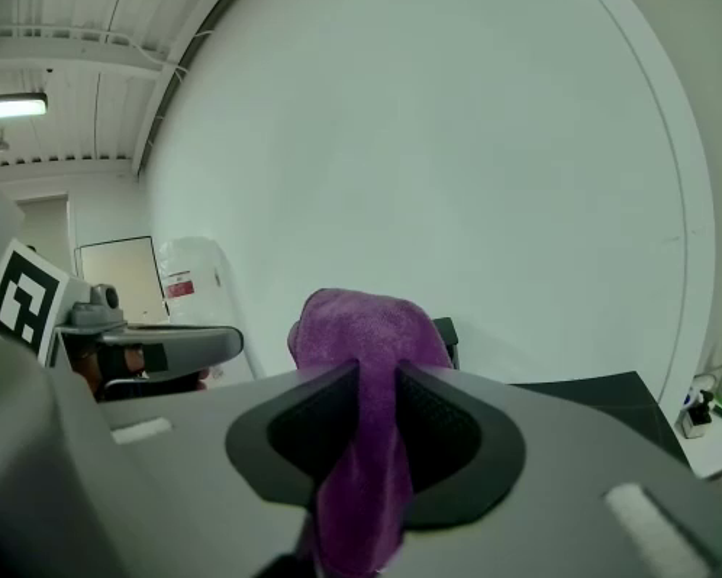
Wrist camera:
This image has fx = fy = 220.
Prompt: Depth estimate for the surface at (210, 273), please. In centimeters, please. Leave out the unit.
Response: 99.7

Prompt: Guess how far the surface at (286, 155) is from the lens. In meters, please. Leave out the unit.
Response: 0.587

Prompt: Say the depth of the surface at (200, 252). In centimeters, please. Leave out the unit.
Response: 95.3

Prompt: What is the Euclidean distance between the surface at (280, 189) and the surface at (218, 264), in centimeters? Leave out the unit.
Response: 59.5

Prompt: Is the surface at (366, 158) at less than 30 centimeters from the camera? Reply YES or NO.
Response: NO

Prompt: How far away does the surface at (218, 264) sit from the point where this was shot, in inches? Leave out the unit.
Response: 38.6

